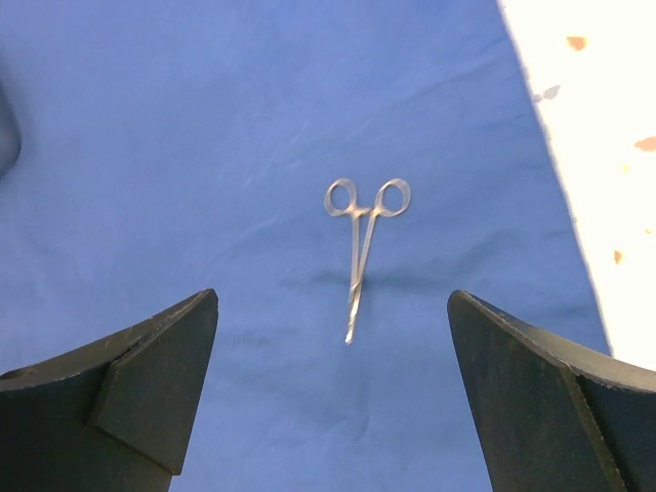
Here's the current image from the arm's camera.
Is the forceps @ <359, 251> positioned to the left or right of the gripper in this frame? I'd say right.
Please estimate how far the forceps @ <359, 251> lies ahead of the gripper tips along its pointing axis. About 120 millimeters along the axis.
